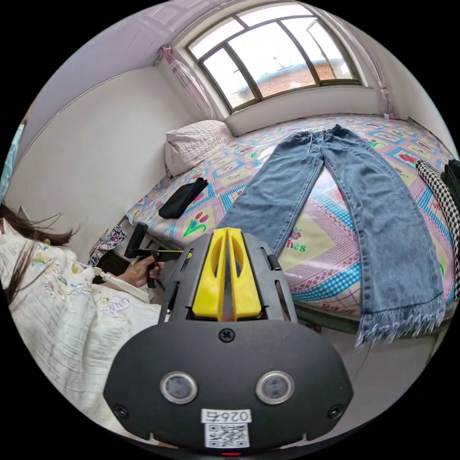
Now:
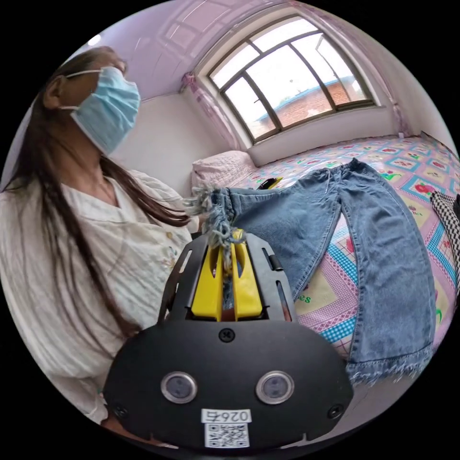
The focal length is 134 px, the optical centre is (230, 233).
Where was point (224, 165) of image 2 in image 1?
[200, 134]
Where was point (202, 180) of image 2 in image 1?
[177, 150]
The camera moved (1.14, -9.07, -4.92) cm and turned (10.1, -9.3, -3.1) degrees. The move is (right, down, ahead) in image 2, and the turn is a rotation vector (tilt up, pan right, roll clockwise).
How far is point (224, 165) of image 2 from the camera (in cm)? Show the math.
In image 1: (200, 134)
Lens distortion: too large to triangulate
Estimated depth ≈ 220.8 cm
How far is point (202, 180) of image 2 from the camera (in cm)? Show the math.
In image 1: (177, 150)
Lens distortion: too large to triangulate
Estimated depth ≈ 209.7 cm
